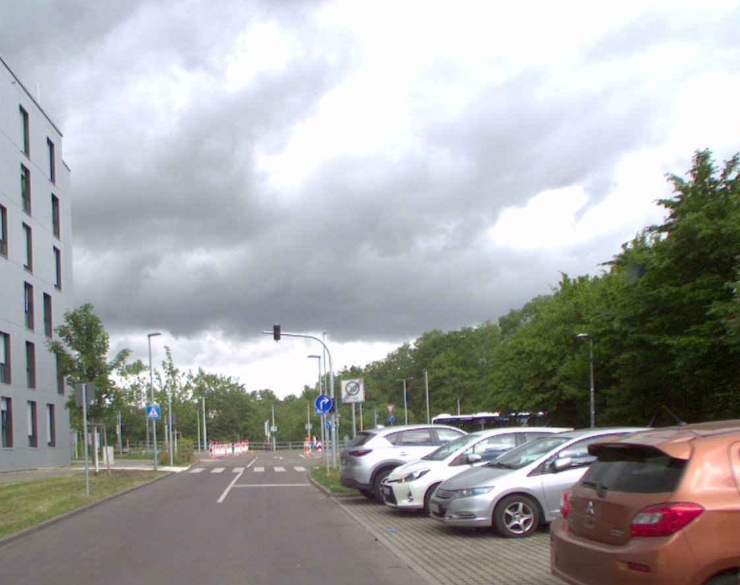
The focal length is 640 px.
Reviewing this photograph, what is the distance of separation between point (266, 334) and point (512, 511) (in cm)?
1832

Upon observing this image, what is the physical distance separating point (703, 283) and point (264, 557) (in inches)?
513

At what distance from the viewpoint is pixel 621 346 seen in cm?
1777

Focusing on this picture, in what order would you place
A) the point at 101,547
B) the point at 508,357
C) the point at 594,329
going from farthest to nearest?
the point at 508,357 → the point at 594,329 → the point at 101,547

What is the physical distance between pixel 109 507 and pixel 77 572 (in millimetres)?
7463

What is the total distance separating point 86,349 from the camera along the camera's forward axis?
2224 centimetres

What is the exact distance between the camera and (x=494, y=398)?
25958 millimetres

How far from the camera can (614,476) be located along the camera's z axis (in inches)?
193

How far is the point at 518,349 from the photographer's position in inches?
956

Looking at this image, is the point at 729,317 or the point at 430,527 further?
the point at 729,317

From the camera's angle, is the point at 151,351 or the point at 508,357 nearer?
the point at 508,357

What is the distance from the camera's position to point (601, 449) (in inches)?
215

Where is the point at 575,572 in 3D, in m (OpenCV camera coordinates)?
(1.50, 2.04, 4.79)

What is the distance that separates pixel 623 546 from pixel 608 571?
23 centimetres

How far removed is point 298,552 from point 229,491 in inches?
421

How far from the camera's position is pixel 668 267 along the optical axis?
654 inches

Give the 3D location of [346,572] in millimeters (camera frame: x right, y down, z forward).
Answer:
(-245, 3030, 6755)

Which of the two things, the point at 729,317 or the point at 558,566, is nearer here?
the point at 558,566

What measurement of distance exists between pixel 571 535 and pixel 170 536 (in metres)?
6.63

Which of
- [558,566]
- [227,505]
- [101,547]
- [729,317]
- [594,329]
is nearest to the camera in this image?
[558,566]

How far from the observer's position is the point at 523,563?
22.9ft

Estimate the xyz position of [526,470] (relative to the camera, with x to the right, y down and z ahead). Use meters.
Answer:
(2.10, 2.44, 9.10)

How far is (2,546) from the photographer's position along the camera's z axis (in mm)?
7986
